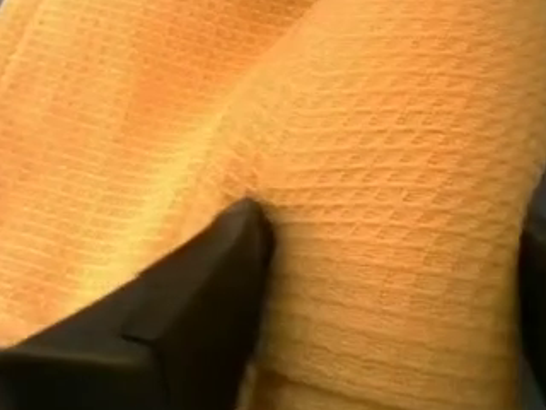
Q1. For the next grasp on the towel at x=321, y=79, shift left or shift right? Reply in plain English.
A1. Horizontally, the towel at x=321, y=79 is offset from the gripper to the left.

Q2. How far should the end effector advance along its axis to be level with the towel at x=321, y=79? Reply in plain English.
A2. In the pointing direction, the distance still to close between the jaws and the towel at x=321, y=79 is 0.006 m.

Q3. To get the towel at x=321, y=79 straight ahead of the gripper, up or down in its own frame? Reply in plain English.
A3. In the gripper's own frame, pointing straight at the towel at x=321, y=79 requires the gripper to move up.

